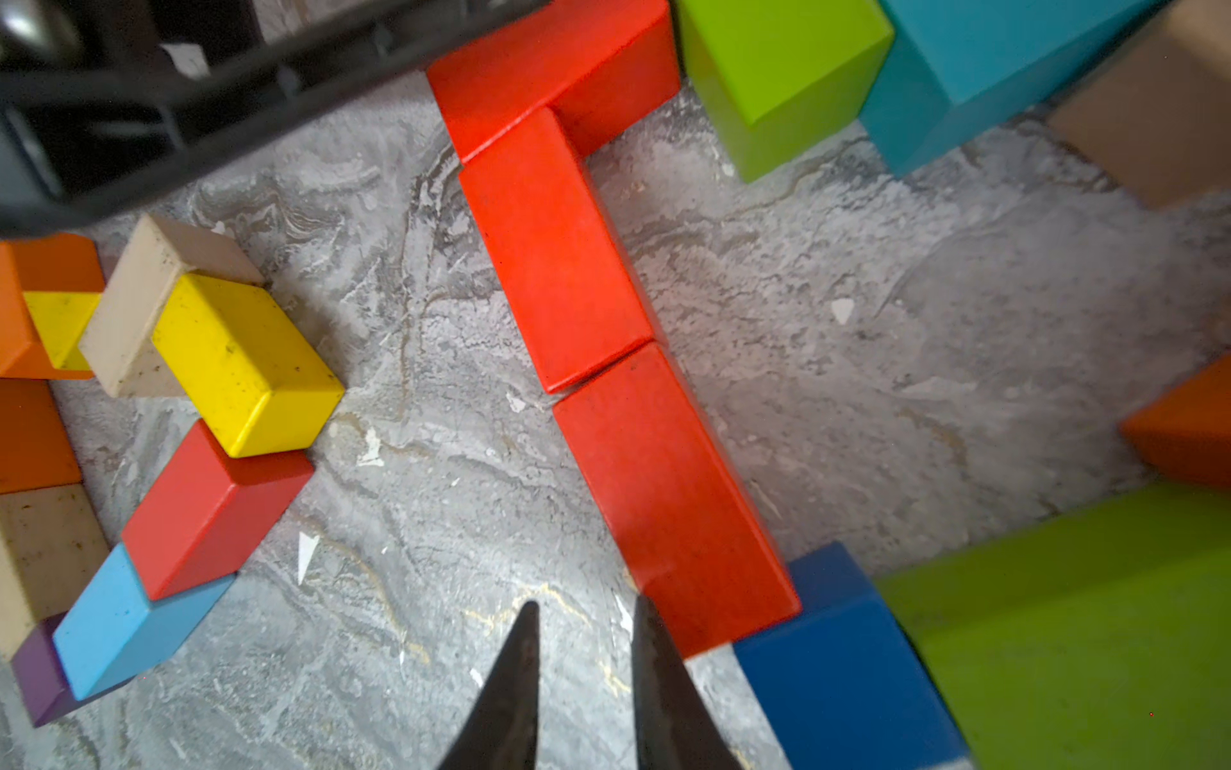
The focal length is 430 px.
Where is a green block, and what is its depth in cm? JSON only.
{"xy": [1066, 627], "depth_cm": 7.8}
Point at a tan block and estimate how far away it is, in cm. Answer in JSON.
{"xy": [173, 249], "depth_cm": 14.7}
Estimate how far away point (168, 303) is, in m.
0.15
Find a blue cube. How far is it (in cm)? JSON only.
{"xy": [853, 707], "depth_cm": 8.5}
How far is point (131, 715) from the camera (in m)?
0.19
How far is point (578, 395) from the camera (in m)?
0.10
